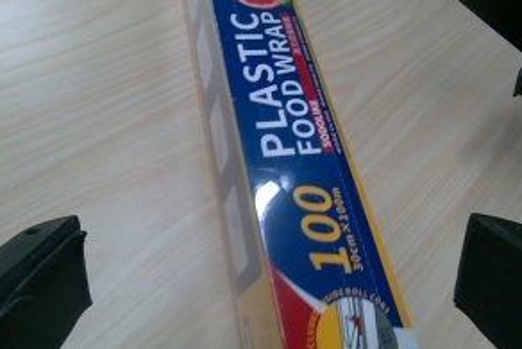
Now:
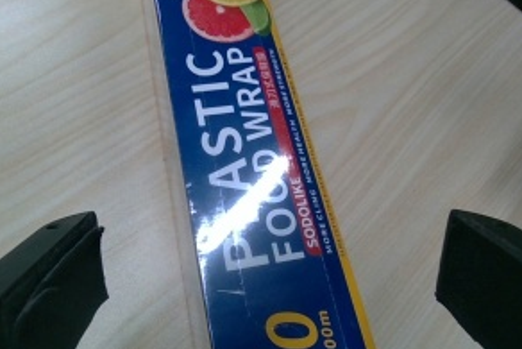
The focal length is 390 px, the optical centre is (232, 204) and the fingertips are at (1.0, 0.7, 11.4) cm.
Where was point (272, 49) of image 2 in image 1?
[294, 16]
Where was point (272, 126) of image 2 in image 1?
[296, 65]
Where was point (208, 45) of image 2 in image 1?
[247, 9]
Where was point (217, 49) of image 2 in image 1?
[253, 12]
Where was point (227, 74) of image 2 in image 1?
[262, 29]
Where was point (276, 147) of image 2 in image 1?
[299, 80]
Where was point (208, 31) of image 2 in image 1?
out of view
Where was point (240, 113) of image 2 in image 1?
[271, 55]
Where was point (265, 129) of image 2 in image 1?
[290, 67]
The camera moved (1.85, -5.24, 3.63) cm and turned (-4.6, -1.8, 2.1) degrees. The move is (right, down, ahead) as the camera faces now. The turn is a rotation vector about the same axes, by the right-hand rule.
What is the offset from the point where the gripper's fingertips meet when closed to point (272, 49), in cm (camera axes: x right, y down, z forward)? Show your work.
Same point in image 1: (294, 16)
Lens distortion: small
Corrected for the turn = (294, 16) rotated by (4.6, 1.8, -2.1) degrees = (302, -28)
Parallax in y = -28 - 49 = -77 px
Pixels from centre = -28 - 204 = -232 px
Depth = (focal length * move down - pixels from centre * move ahead) / parallax = (390 * (-5.24) - (-232) * 3.63) / (-77) = (-2043.6 - (-842.16)) / (-77) = -1201.44 / (-77) = 15.6 cm
Right of the camera = (x - centre x) * depth / focal length = (272 - 232) * 15.6 / 390 = 1.6 cm
Down from the camera = (y - centre y) * depth / focal length = (49 - 204) * 15.6 / 390 = -6.2 cm
From the fingertips = (right, down, depth) - fingertips = (1.6, -6.2, 15.6) - (1.0, 0.7, 11.4) = (0.6, -6.9, 4.2) cm
Would the fingertips close on that exact spot? no
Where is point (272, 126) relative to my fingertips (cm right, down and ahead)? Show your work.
Same point in image 1: (296, 65)
Lens distortion: small
Corrected for the turn = (296, 65) rotated by (4.6, 1.8, -2.1) degrees = (305, 25)
Parallax in y = 25 - 126 = -101 px
Pixels from centre = 25 - 204 = -179 px
Depth = (focal length * move down - pixels from centre * move ahead) / parallax = (390 * (-5.24) - (-179) * 3.63) / (-101) = (-2043.6 - (-649.77)) / (-101) = -1393.83 / (-101) = 13.8 cm
Right of the camera = (x - centre x) * depth / focal length = (272 - 232) * 13.8 / 390 = 1.4 cm
Down from the camera = (y - centre y) * depth / focal length = (126 - 204) * 13.8 / 390 = -2.8 cm
From the fingertips = (right, down, depth) - fingertips = (1.4, -2.8, 13.8) - (1.0, 0.7, 11.4) = (0.4, -3.5, 2.4) cm
Would the fingertips close on that exact spot? no
